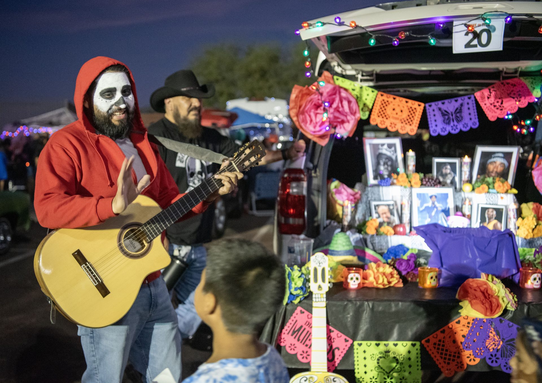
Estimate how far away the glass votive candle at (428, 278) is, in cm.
387.9
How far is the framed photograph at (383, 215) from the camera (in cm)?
486.7
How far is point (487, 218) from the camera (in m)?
4.75
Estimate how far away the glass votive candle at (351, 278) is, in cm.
384.4
